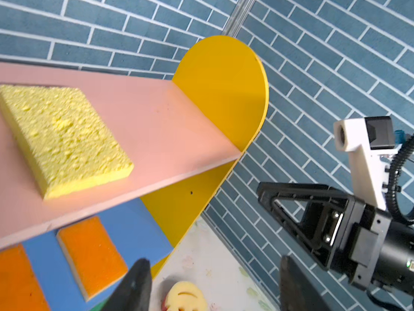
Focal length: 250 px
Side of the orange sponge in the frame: left.
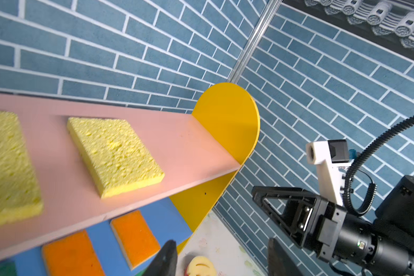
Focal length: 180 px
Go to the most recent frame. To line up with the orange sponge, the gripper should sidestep left.
